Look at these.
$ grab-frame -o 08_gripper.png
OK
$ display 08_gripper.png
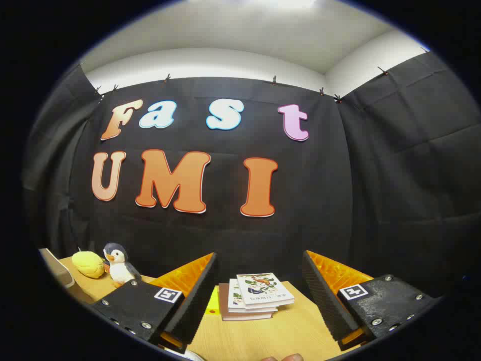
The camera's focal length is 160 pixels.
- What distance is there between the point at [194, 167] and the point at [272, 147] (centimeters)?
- around 40.0 centimetres
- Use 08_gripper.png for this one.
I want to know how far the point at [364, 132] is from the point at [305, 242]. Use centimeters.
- around 82.5 centimetres
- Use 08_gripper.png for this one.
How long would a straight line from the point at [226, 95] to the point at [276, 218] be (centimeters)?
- around 86.2 centimetres
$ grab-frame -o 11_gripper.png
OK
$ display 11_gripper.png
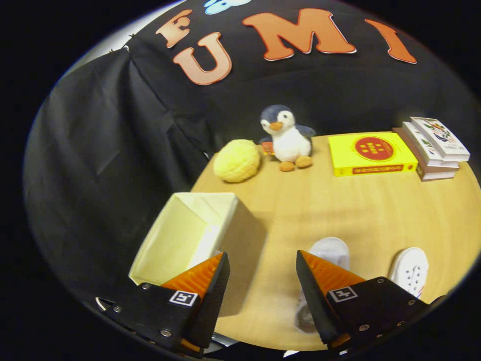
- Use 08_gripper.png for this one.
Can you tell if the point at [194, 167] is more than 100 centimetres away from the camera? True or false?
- false
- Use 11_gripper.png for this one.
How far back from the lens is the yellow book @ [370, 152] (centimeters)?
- around 34.8 centimetres
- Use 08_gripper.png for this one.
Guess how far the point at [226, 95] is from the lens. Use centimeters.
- around 89.1 centimetres
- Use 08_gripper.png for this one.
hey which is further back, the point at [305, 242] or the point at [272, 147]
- the point at [272, 147]
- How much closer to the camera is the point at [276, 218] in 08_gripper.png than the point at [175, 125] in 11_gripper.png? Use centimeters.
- 18.4 centimetres
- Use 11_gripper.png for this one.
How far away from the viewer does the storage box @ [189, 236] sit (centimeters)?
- around 37.6 centimetres
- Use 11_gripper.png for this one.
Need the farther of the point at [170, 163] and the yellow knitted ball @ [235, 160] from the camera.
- the point at [170, 163]
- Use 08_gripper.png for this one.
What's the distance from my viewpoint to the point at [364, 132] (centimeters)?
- around 75.5 centimetres
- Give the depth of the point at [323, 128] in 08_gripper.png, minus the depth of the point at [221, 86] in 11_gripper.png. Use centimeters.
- 23.6 centimetres
